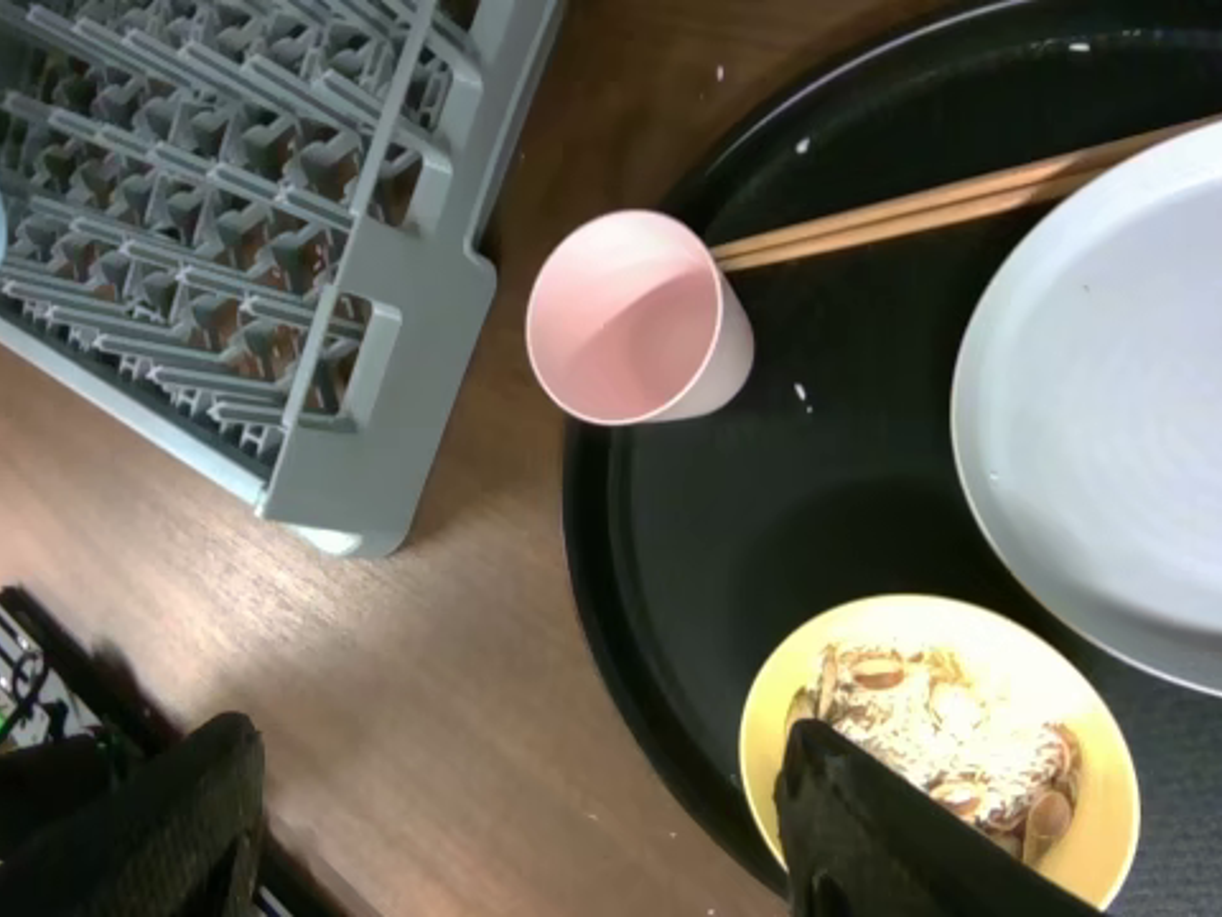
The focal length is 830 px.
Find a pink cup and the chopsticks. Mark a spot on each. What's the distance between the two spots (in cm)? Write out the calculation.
Pink cup: at (637, 317), depth ≈ 32.7 cm
Chopsticks: at (930, 205), depth ≈ 32.1 cm
Gap in the image plane ≈ 12.2 cm
Depth gap = 32.7 - 32.1 = 0.6 cm
Distance = √(gap in the image plane² + depth gap²) = √(12.2² + 0.6²) = 12.2 cm
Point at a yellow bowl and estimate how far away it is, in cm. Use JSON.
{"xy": [943, 767], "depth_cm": 29.6}
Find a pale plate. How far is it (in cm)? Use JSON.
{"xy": [1172, 411], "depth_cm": 27.8}
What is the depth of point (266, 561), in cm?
50.3
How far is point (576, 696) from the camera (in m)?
0.392
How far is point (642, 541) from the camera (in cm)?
37.7
